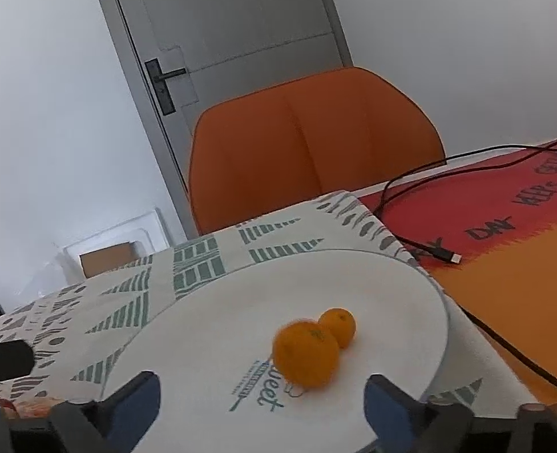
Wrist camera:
Q1. Estimate the distance from the camera to the point at (87, 195). Reply in plain English.
A1. The point at (87, 195) sits 1.66 m from the camera.

Q2. How far is the point at (165, 197) from the point at (43, 183)? Reply in plain English.
A2. The vector from the point at (165, 197) to the point at (43, 183) has a length of 0.54 m.

Q3. What depth would a depth sensor at the camera report for the point at (325, 209)? Reply in plain English.
A3. The distance between the lens and the point at (325, 209) is 0.51 m.

Q4. Is it the point at (43, 183) or the point at (446, 53) that's farther from the camera? Reply in plain English.
A4. Of the point at (43, 183) and the point at (446, 53), the one farther from the camera is the point at (43, 183).

Q5. What is the depth value of the point at (358, 310)? Reply in plain English.
A5. In this image, the depth of the point at (358, 310) is roughly 0.27 m.

